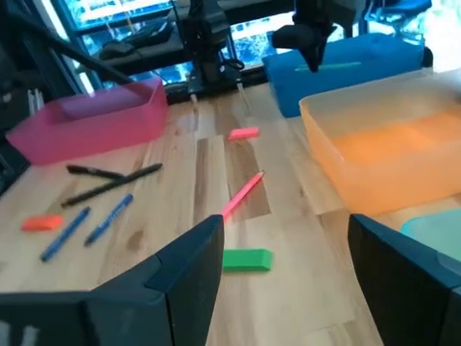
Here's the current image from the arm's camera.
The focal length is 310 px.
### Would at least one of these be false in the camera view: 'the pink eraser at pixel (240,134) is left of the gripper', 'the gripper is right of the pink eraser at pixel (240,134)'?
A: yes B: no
B: no

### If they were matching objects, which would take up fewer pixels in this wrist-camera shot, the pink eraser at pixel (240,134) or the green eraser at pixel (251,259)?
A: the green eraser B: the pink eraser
B: the pink eraser

